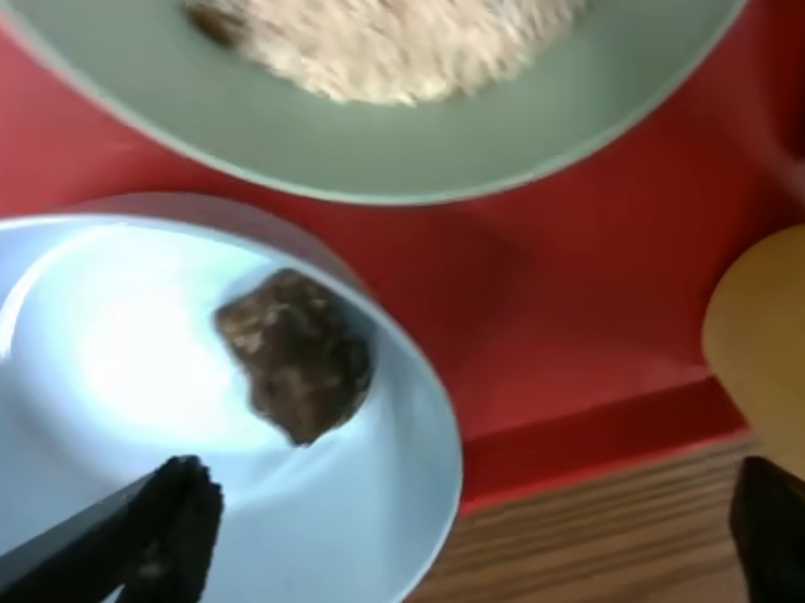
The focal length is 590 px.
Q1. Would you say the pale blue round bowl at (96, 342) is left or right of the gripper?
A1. left

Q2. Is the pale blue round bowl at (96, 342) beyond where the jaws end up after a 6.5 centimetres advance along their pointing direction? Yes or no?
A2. no

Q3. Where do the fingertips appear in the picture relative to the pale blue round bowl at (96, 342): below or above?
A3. below

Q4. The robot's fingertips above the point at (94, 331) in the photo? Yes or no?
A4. no

